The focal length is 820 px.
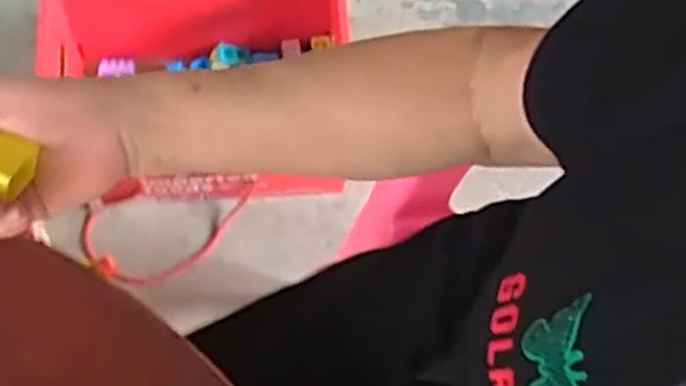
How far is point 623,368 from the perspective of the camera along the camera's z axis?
28.5 centimetres

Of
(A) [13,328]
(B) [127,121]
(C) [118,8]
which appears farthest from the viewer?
(C) [118,8]

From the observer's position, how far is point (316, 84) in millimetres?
437

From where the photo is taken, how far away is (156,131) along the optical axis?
0.431 meters

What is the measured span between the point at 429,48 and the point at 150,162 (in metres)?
0.163

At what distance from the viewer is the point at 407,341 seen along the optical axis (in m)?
0.509

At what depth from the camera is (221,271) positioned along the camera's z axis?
1070 mm

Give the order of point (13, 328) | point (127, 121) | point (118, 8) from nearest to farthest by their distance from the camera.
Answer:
point (127, 121) < point (13, 328) < point (118, 8)

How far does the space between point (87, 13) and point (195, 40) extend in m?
0.151

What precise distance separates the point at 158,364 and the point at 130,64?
2.450 feet

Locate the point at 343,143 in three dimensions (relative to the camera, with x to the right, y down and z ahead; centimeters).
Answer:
(0.0, -2.7, 44.4)

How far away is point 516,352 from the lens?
34.6 cm

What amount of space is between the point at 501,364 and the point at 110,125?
0.226 metres

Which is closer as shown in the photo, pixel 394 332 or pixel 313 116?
pixel 313 116

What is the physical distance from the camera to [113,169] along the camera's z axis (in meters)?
0.433

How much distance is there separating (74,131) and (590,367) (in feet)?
0.884

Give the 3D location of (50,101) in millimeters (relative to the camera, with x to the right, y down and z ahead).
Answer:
(-148, -46, 407)

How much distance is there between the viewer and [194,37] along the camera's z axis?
1112mm

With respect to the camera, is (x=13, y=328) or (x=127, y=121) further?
(x=13, y=328)

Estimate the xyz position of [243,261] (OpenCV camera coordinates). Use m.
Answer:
(-0.131, 0.090, 1.081)

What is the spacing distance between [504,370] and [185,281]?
2.485ft

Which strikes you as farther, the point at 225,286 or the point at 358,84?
the point at 225,286

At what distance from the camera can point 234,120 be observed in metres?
0.435
